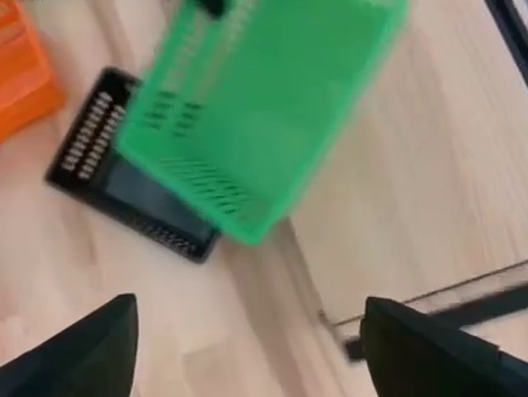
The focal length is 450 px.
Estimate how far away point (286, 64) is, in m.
0.270
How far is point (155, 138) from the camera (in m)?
0.275
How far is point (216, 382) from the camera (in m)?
0.385
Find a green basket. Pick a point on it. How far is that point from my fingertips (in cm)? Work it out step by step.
Where the fingertips would meet: at (256, 310), depth ≈ 10.9 cm
Green basket: at (258, 93), depth ≈ 28.0 cm
Forward = object depth - fingertip depth = 28.0 - 10.9 = 17.1 cm
Right of the fingertips ≈ 1.8 cm
Down from the fingertips ≈ -10.6 cm
Total distance = √(forward² + right² + down²) = √(17.1² + 1.8² + (-10.6)²) = 20.2 cm
